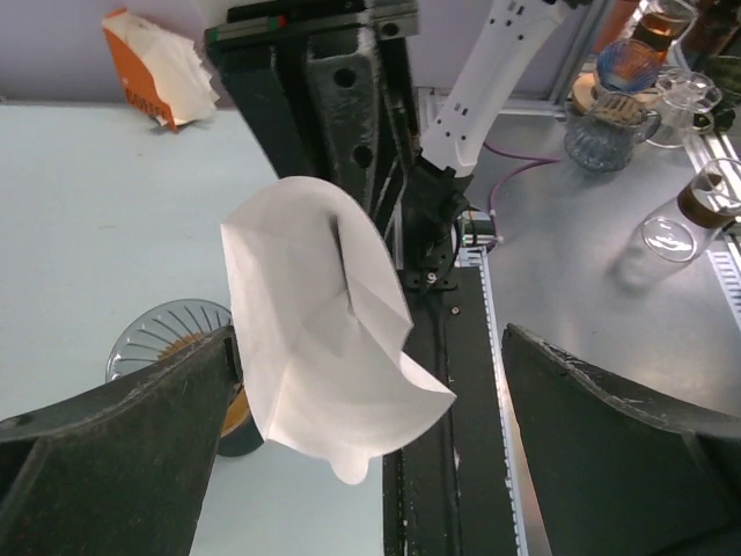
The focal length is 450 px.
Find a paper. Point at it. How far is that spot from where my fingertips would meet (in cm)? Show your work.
Where the fingertips would meet: at (368, 335), depth ≈ 14.9 cm
Paper: at (322, 323), depth ≈ 18.2 cm
Forward = object depth − fingertip depth = 18.2 − 14.9 = 3.3 cm
Right of the fingertips ≈ -1.9 cm
Down from the fingertips ≈ -0.1 cm
Distance = √(forward² + right² + down²) = √(3.3² + (-1.9)² + (-0.1)²) = 3.8 cm
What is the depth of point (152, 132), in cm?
74.2
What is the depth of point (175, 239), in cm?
64.2
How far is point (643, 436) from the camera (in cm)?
7.2
